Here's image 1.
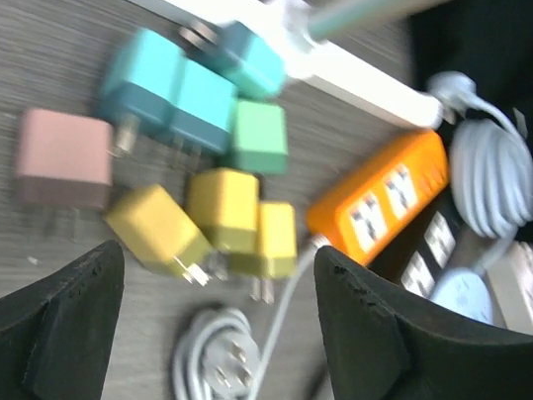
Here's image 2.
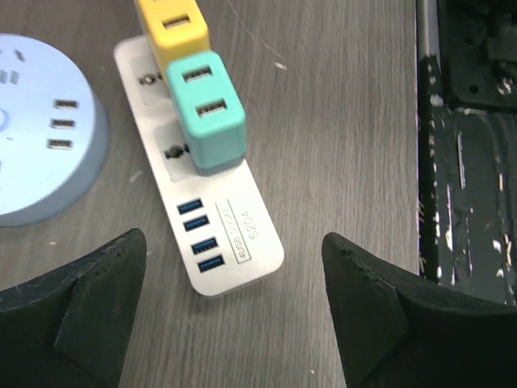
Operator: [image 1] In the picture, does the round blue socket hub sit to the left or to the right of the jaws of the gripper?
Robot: right
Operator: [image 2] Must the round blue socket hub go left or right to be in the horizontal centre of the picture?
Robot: right
